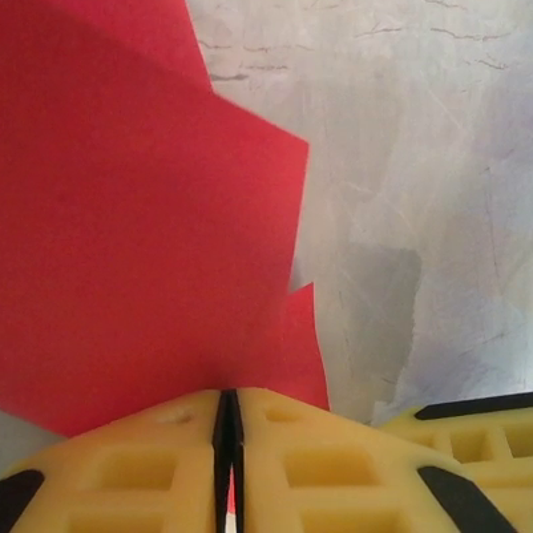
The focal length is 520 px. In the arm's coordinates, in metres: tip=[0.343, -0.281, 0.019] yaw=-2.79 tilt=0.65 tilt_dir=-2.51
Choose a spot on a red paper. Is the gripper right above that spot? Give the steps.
Red paper: pixel (48, 226)
Spot straight below the gripper: (224, 411)
Gap right in the image ≈ -0.028 m
Gap up in the image ≈ 0.040 m
Image right, in the arm's axes = (cos(yaw), sin(yaw)) = (cos(-2.79), sin(-2.79)) = (-0.939, -0.344)
Image up, in the arm's axes = (-sin(yaw), cos(yaw)) = (0.344, -0.939)
Move = gap right · image right + gap up · image up = -0.028 · (-0.939, -0.344) + 0.040 · (0.344, -0.939) = (0.040, -0.028) m
Target = tip + move = (0.343, -0.281) + (0.040, -0.028) = (0.383, -0.309) m
Distance to move = √(0.040² + (-0.028)²) = 0.049 m
Lined up (within 0.02 m)? 0.049 ≥ 0.02, so no
